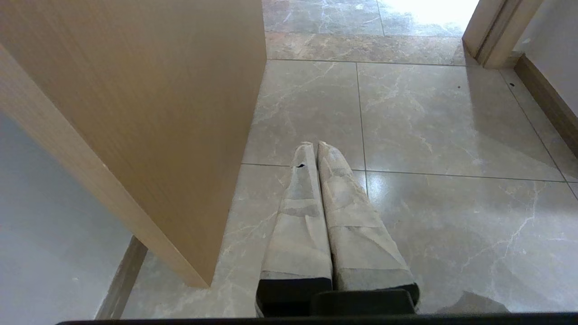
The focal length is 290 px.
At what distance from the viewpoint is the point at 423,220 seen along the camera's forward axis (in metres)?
0.825

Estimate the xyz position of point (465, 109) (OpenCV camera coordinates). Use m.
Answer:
(0.671, -0.220, 1.106)

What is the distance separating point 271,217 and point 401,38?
45.03 inches

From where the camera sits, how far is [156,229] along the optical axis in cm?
46.2

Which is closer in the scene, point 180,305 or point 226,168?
point 180,305

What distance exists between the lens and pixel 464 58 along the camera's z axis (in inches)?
51.86

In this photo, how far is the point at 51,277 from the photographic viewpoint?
20.36 inches

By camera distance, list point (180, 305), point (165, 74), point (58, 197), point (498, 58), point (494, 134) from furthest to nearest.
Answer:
point (498, 58)
point (494, 134)
point (180, 305)
point (58, 197)
point (165, 74)

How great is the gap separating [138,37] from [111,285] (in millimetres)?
569

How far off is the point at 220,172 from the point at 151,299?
347mm

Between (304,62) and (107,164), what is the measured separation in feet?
3.690

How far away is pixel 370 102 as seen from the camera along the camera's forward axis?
3.755ft

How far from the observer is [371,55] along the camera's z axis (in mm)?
1341

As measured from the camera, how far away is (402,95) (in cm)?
116.3

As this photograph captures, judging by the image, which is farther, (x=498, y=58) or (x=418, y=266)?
(x=498, y=58)

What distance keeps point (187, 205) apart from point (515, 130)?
3.679 feet

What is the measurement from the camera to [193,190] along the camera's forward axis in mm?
585

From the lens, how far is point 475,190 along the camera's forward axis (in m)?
0.882

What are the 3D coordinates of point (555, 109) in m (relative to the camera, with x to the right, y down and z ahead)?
(0.957, -0.213, 1.046)

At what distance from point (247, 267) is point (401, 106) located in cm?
81.3

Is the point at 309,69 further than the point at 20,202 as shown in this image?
Yes

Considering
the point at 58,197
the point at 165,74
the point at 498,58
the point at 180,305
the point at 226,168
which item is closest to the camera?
the point at 165,74

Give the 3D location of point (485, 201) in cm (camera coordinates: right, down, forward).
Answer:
(58.0, 9.7, 85.9)
